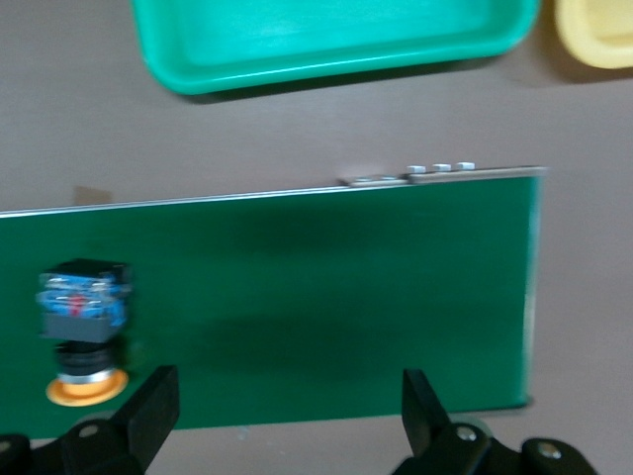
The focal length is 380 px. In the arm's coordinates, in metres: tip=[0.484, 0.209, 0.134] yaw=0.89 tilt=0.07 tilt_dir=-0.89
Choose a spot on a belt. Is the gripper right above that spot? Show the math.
Belt: pixel (326, 287)
Where the gripper would land: (301, 316)
Offset right in the image ≈ 0.015 m
Offset up in the image ≈ 0.018 m
Image right, in the arm's axes = (cos(yaw), sin(yaw)) = (cos(0.89), sin(0.89)) = (0.629, 0.777)
Image up, in the arm's axes = (-sin(yaw), cos(yaw)) = (-0.777, 0.629)
Move = offset right × image right + offset up × image up = 0.015 × (0.629, 0.777) + 0.018 × (-0.777, 0.629) = (-0.005, 0.023) m
New position = tip + move = (0.484, 0.209) + (-0.005, 0.023) = (0.479, 0.232) m
Distance to move = √((-0.005)² + 0.023²) = 0.024 m
Lined up (within 0.02 m)? 0.024 ≥ 0.02, so no
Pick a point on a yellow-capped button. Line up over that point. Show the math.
Yellow-capped button: pixel (84, 332)
Where the gripper would land: (301, 316)
Offset right in the image ≈ -0.122 m
Offset up in the image ≈ -0.001 m
Image right, in the arm's axes = (cos(yaw), sin(yaw)) = (cos(0.89), sin(0.89)) = (0.629, 0.777)
Image up, in the arm's axes = (-sin(yaw), cos(yaw)) = (-0.777, 0.629)
Move = offset right × image right + offset up × image up = -0.122 × (0.629, 0.777) + (-0.001) × (-0.777, 0.629) = (-0.076, -0.095) m
New position = tip + move = (0.484, 0.209) + (-0.076, -0.095) = (0.408, 0.114) m
Distance to move = √((-0.076)² + (-0.095)²) = 0.122 m
Already lined up (within 0.02 m)? 0.122 ≥ 0.02, so no
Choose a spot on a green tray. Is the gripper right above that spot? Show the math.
Green tray: pixel (336, 49)
Where the gripper would land: (301, 316)
Offset right in the image ≈ 0.024 m
Offset up in the image ≈ 0.167 m
Image right, in the arm's axes = (cos(yaw), sin(yaw)) = (cos(0.89), sin(0.89)) = (0.629, 0.777)
Image up, in the arm's axes = (-sin(yaw), cos(yaw)) = (-0.777, 0.629)
Move = offset right × image right + offset up × image up = 0.024 × (0.629, 0.777) + 0.167 × (-0.777, 0.629) = (-0.115, 0.124) m
New position = tip + move = (0.484, 0.209) + (-0.115, 0.124) = (0.369, 0.333) m
Distance to move = √((-0.115)² + 0.124²) = 0.169 m
Lined up (within 0.02 m)? 0.169 ≥ 0.02, so no
